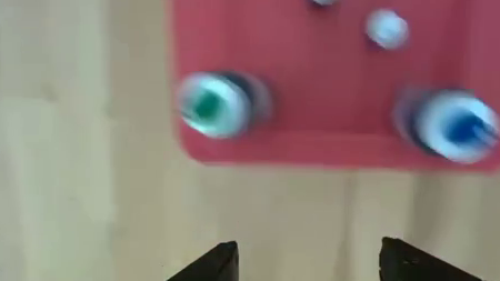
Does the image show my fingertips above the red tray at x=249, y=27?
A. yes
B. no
B. no
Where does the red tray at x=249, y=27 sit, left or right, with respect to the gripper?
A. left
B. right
A. left
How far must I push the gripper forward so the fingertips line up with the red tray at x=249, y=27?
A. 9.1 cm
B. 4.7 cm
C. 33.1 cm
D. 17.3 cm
D. 17.3 cm
